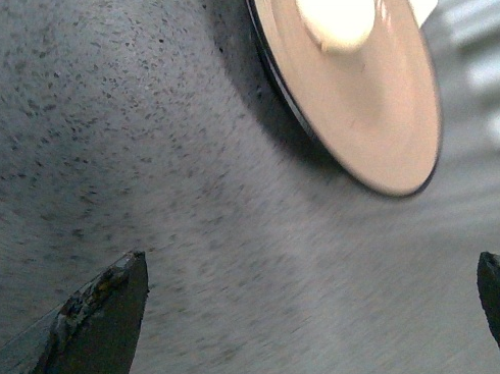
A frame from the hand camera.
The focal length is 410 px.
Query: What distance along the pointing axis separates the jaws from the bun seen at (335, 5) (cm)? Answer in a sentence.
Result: The approach-axis offset between the TCP and the bun seen at (335, 5) is 19.1 centimetres.
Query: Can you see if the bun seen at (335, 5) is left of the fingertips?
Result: Nope
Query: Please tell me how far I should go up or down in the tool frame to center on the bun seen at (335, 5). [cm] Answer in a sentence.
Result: The TCP, moving up or down in the tool frame to center on the bun seen at (335, 5), needs to go 3.5 centimetres up.
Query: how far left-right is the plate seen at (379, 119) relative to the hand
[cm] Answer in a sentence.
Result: Measured left/right from the fingertips, the plate seen at (379, 119) sits 7.6 centimetres right.
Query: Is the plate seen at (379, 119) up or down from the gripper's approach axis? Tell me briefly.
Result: The gripper should go down.
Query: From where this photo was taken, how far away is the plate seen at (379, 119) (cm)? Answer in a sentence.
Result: Seen from the camera, the plate seen at (379, 119) lies at a depth of 32.0 centimetres.
